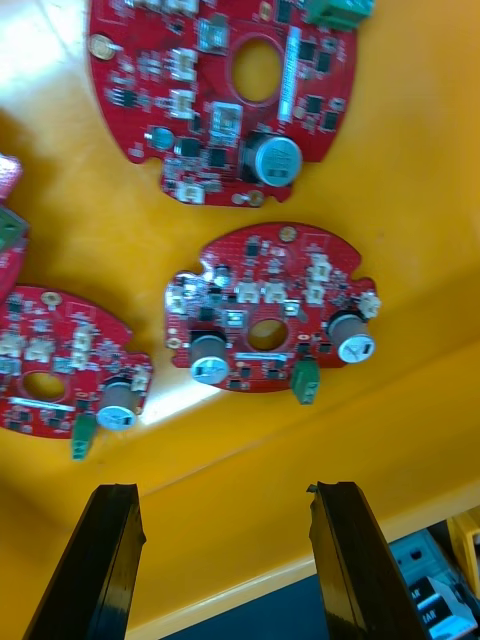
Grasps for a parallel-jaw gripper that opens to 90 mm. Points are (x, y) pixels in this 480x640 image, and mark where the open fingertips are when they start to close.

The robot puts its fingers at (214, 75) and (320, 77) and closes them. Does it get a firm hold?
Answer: No

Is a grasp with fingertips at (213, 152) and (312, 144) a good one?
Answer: Yes

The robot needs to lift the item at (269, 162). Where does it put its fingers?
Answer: [[213, 159], [311, 159]]

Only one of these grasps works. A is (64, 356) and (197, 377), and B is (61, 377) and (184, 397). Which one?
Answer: B

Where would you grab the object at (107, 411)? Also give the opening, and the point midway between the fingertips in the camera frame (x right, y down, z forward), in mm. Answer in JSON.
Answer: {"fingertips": [[77, 379], [170, 395]], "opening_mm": 41, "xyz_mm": [-47, 35, 176]}

